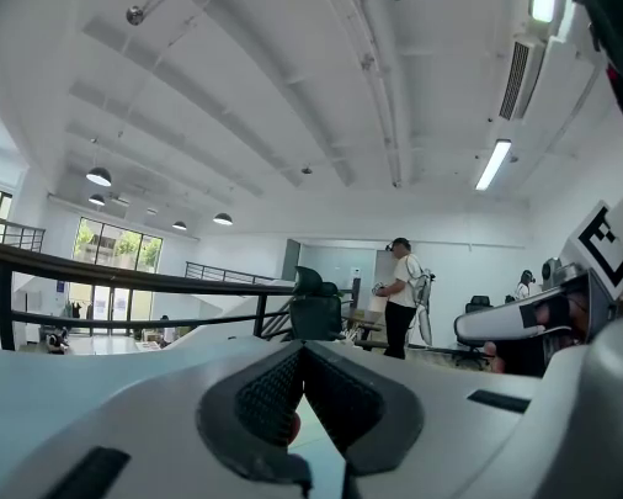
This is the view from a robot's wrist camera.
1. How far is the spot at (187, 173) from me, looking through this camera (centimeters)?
443
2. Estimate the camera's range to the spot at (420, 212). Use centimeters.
372
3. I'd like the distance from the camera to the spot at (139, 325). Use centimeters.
61
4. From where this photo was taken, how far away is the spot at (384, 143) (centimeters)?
270
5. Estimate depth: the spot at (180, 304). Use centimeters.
636
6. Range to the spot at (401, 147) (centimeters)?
268
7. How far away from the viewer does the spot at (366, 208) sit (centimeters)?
430
